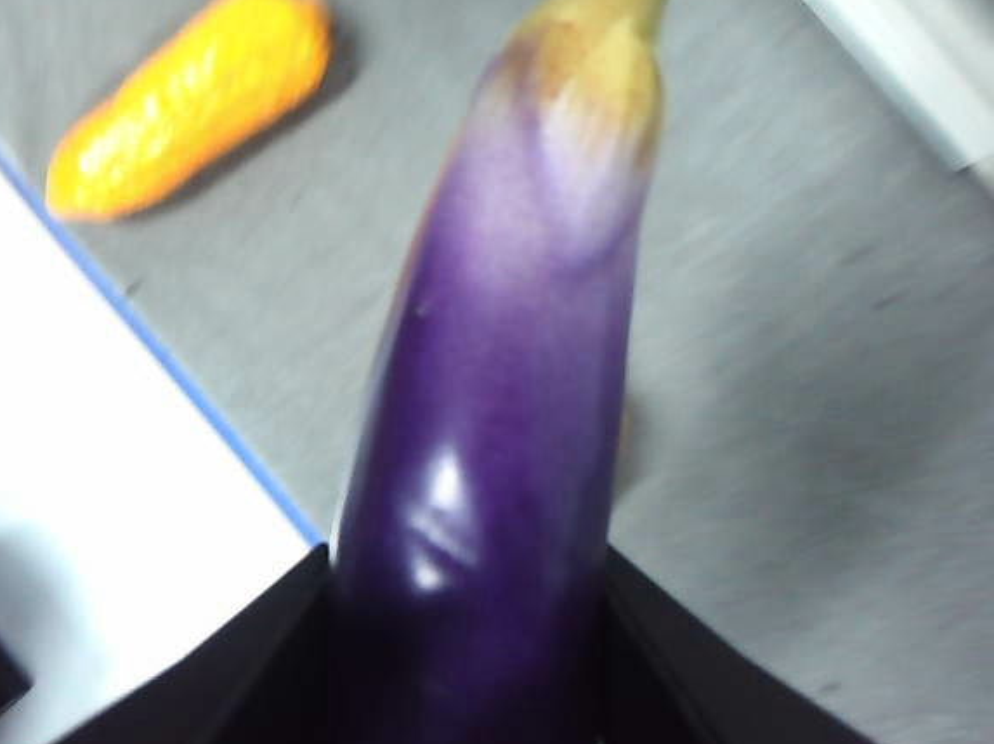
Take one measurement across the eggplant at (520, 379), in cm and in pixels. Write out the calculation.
Physical size ≈ 3.2 cm
Opposite edges: (377, 365), (624, 390)
Apparent size = √((624 - 377)² + (390 - 365)²) = 248 px
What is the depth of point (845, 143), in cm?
34.3
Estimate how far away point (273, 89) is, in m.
0.33
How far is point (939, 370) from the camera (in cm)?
33.8
